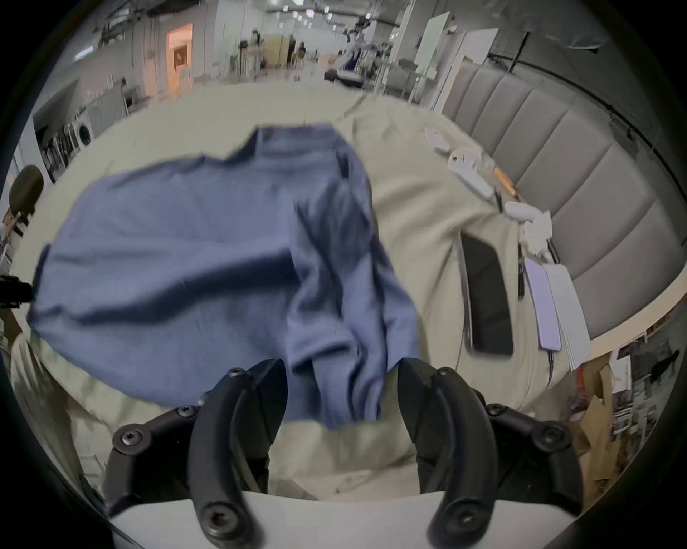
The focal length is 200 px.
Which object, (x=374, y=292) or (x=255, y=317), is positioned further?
(x=374, y=292)

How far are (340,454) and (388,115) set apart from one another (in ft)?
2.392

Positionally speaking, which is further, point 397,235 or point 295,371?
point 397,235

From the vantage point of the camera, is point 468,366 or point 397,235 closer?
point 468,366

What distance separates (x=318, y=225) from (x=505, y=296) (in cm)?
25.1

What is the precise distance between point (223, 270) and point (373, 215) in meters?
0.173

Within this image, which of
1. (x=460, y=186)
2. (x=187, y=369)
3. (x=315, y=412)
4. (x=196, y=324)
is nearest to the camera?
(x=315, y=412)

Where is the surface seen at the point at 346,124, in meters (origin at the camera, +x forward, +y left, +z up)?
(0.372, -0.006, 0.333)

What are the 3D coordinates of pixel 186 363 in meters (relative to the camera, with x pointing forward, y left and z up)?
(0.155, 0.162, -0.092)

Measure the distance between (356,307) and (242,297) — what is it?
0.105m

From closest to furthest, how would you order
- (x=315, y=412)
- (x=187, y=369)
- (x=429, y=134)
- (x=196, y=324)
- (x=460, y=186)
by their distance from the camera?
(x=315, y=412)
(x=187, y=369)
(x=196, y=324)
(x=460, y=186)
(x=429, y=134)

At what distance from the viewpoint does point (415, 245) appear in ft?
0.724

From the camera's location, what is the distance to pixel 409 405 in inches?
4.27

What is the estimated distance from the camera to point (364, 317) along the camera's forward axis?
0.621 ft

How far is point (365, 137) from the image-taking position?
1.146ft

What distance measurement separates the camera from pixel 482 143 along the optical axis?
1.718 feet

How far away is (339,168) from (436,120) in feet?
2.336

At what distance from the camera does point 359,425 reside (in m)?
0.125

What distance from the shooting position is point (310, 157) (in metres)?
0.259

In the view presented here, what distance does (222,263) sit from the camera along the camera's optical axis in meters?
0.185

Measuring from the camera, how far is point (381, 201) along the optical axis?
0.248 metres

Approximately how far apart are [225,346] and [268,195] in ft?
0.703

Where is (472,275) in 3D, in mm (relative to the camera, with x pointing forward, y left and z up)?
(210, -152, -1)
